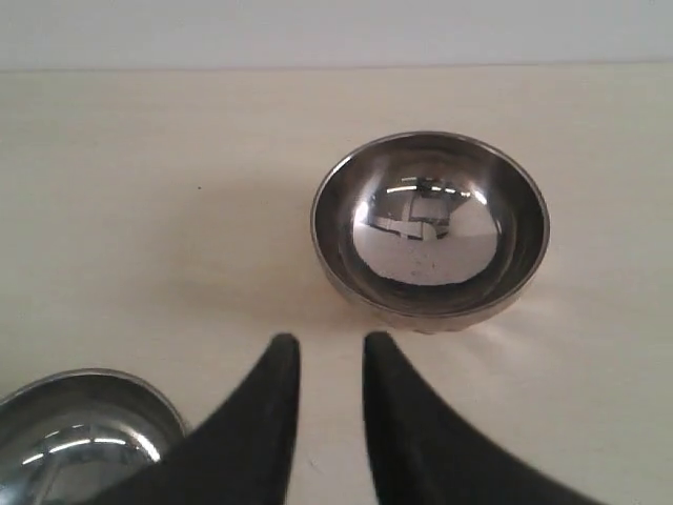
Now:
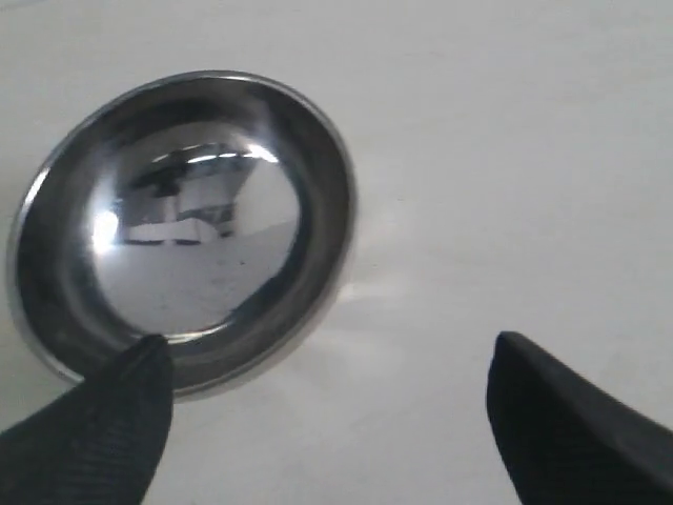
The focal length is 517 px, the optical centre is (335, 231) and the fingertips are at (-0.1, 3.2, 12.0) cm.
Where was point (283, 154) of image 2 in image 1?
[493, 201]
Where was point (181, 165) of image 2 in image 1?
[419, 187]
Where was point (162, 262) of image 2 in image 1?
[394, 244]
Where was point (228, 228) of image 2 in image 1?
[444, 232]
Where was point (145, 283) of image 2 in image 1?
[381, 254]
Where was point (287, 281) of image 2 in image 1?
[479, 282]
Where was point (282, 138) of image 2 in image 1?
[495, 188]
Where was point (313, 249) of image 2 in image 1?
[502, 269]
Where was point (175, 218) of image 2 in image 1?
[408, 219]
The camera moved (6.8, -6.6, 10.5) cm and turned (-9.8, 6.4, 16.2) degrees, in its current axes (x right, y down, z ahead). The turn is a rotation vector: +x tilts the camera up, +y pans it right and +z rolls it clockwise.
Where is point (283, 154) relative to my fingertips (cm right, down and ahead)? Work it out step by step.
In image 1: (493, 201)
Lens distortion: small
With the camera's turn undone = (493, 201) rotated by (9.8, -6.4, -16.2) degrees = (409, 78)
Parallax in x = 409 - 283 = 126 px
Pixels from centre = 409 - 335 = 74 px
Depth = (focal length * move right - pixels from centre * move ahead) / parallax = (517 * 6.8 - 74 * 10.5) / 126 = (3515.6 - 777) / 126 = 2738.6 / 126 = 21.7 cm
Right of the camera = (x - centre x) * depth / focal length = (283 - 335) * 21.7 / 517 = -2.2 cm
Down from the camera = (y - centre y) * depth / focal length = (154 - 231) * 21.7 / 517 = -3.2 cm
Offset = (right, down, depth) - fingertips = (-2.2, -3.2, 21.7) - (-0.1, 3.2, 12.0) = (-2.1, -6.4, 9.7) cm
Between the fingers? no
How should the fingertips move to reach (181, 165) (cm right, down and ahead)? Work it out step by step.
In image 1: (419, 187)
Lens distortion: small
With the camera's turn undone = (419, 187) rotated by (9.8, -6.4, -16.2) degrees = (334, 83)
Parallax in x = 334 - 181 = 153 px
Pixels from centre = 334 - 335 = -1 px
Depth = (focal length * move right - pixels from centre * move ahead) / parallax = (517 * 6.8 - (-1) * 10.5) / 153 = (3515.6 - (-10.5)) / 153 = 3526.1 / 153 = 23.0 cm
Right of the camera = (x - centre x) * depth / focal length = (181 - 335) * 23.0 / 517 = -6.9 cm
Down from the camera = (y - centre y) * depth / focal length = (165 - 231) * 23.0 / 517 = -2.9 cm
Offset = (right, down, depth) - fingertips = (-6.9, -2.9, 23.0) - (-0.1, 3.2, 12.0) = (-6.8, -6.1, 11.0) cm
Between the fingers? no
